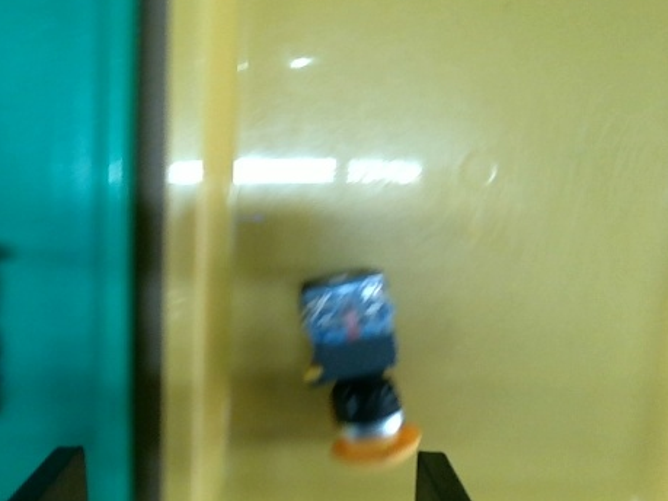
The distance from the camera to the spot at pixel <118, 262> is 8.7 inches.
Looking through the camera, the spot at pixel <165, 82> is about 9.1 inches away.
The spot at pixel <348, 92> sits 9.7 inches from the camera.
The direct distance between the spot at pixel <348, 92> and the spot at pixel <165, 82> works out to 3.1 inches.
The actual distance between the spot at pixel <483, 396> and the spot at pixel <268, 80> is close to 6.8 inches.
Of the spot at pixel <131, 64> and the spot at pixel <483, 396>, the camera is farther from the spot at pixel <483, 396>.
